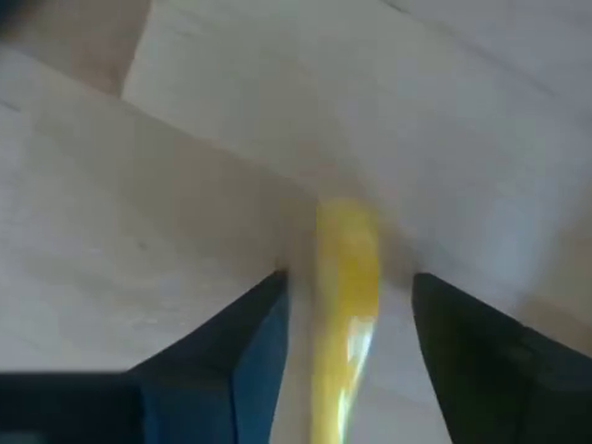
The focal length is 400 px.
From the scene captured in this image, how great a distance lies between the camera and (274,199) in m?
0.097

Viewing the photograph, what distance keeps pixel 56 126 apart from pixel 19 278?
0.044 m

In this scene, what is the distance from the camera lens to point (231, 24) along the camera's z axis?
0.272ft

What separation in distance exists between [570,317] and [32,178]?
14.4 cm

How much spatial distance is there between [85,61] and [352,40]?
57 millimetres

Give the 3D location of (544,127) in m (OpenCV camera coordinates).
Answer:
(0.057, -0.022, 0.087)

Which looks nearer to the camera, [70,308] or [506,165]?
[506,165]

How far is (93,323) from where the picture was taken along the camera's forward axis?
11.3 centimetres

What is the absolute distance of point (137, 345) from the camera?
11.5 centimetres

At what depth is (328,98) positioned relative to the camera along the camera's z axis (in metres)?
0.087

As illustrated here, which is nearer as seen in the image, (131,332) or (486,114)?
(486,114)

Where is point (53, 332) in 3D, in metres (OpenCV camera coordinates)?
(-0.068, 0.031, 0.114)

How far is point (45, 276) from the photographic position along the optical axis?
4.24 inches

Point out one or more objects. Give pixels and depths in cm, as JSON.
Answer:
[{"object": "yellow pen", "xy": [347, 302], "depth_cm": 10.2}]

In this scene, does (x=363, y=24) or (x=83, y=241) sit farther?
(x=83, y=241)

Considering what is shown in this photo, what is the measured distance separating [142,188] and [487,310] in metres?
0.081

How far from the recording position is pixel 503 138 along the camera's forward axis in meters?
0.089

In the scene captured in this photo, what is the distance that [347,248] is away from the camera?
99mm
